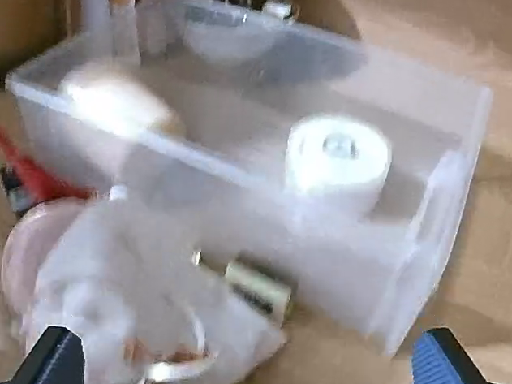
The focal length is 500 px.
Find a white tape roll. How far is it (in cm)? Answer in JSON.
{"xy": [336, 160], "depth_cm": 29.4}
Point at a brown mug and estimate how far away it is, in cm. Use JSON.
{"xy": [11, 10], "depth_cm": 34.3}
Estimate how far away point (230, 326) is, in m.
0.222
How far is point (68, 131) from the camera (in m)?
0.272
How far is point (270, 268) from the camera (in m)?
0.249
